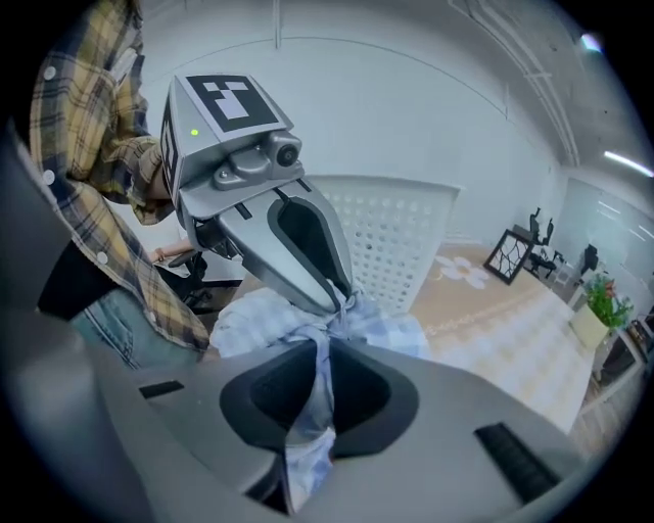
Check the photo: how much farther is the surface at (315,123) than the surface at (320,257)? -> 70.0 centimetres
